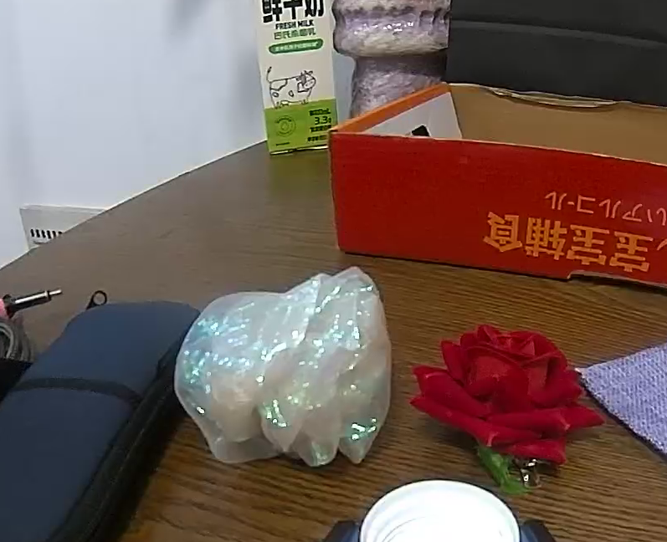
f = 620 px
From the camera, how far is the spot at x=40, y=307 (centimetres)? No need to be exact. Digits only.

35

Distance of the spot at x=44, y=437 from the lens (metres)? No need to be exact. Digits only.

0.18

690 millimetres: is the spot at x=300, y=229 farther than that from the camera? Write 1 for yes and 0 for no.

0

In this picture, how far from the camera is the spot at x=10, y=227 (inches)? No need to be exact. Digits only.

52

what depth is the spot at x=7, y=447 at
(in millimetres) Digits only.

181

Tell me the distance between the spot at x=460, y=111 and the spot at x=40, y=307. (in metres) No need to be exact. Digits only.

0.37

